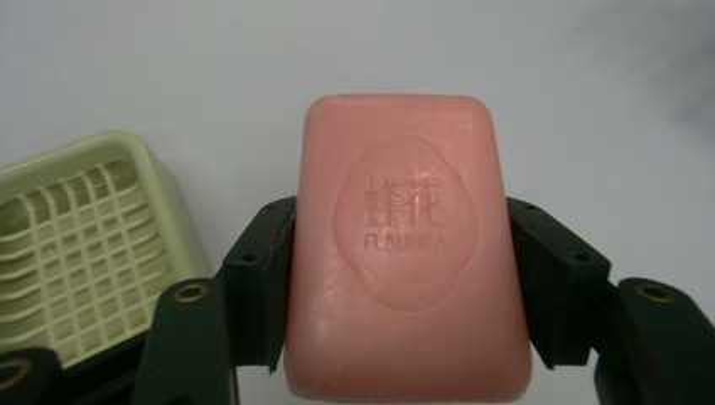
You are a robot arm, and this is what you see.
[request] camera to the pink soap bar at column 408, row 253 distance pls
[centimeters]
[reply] roughly 7.1 centimeters
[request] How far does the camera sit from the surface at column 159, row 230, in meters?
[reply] roughly 0.152 meters
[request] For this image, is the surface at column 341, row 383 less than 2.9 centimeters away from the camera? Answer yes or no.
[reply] no
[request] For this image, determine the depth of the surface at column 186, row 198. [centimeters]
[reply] roughly 19.4 centimeters
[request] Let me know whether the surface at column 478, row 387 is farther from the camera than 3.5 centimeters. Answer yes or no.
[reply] yes
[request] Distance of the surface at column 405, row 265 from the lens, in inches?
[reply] roughly 2.8 inches
